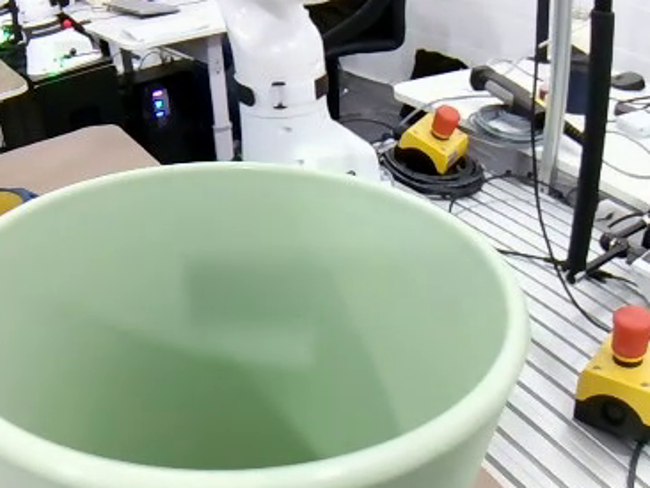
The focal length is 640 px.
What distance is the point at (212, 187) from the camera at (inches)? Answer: 4.9
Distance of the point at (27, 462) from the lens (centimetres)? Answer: 5.7
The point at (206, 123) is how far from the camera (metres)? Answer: 2.439
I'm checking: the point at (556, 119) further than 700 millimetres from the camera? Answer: yep
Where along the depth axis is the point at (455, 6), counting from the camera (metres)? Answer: 2.876
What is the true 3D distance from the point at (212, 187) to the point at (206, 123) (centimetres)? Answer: 239.7
